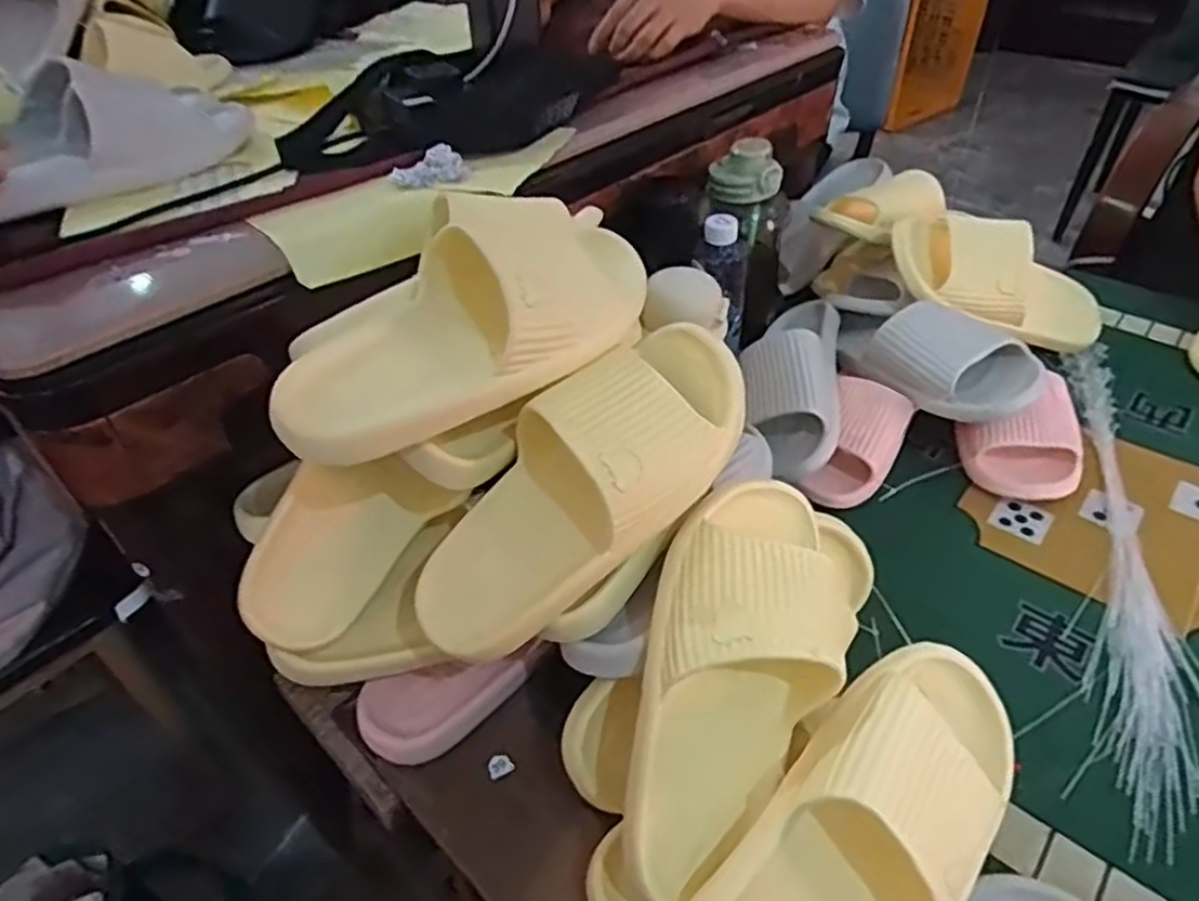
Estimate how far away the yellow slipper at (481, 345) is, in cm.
43.5
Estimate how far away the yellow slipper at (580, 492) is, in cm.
43.6
